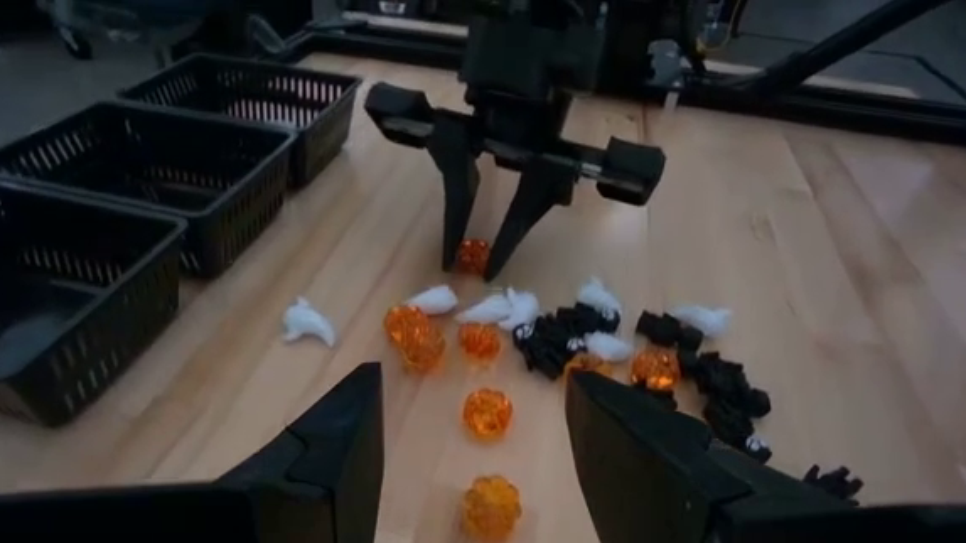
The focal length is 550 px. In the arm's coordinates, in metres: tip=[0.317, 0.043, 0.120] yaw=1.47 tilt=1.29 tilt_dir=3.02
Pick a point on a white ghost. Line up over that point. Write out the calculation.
White ghost: at (304, 321)
Going straight down, the gripper lands: below the image
Gap right in the image: about -0.082 m
Gap up in the image: about 0.145 m
Image right, in the arm's axes = (cos(yaw), sin(yaw)) = (cos(1.47), sin(1.47)) = (0.101, 0.995)
Image up, in the arm's axes = (-sin(yaw), cos(yaw)) = (-0.995, 0.101)
Move = gap right * image right + gap up * image up = -0.082 * (0.101, 0.995) + 0.145 * (-0.995, 0.101) = (-0.153, -0.067) m
Target = tip + move = (0.317, 0.043) + (-0.153, -0.067) = (0.164, -0.024) m
Distance to move = sqrt((-0.153)^2 + (-0.067)^2) = 0.167 m
Lined up before the move (within 0.02 m)? 0.167 >= 0.02, so no
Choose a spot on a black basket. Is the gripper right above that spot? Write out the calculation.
Black basket: at (162, 161)
Going straight down, the gripper lands: below the image
Gap right in the image: about -0.216 m
Gap up in the image: about 0.297 m
Image right, in the arm's axes = (cos(yaw), sin(yaw)) = (cos(1.47), sin(1.47)) = (0.101, 0.995)
Image up, in the arm's axes = (-sin(yaw), cos(yaw)) = (-0.995, 0.101)
Move = gap right * image right + gap up * image up = -0.216 * (0.101, 0.995) + 0.297 * (-0.995, 0.101) = (-0.317, -0.185) m
Target = tip + move = (0.317, 0.043) + (-0.317, -0.185) = (0.000, -0.142) m
Distance to move = sqrt((-0.317)^2 + (-0.185)^2) = 0.367 m
Lined up (within 0.02 m)? 0.367 >= 0.02, so no
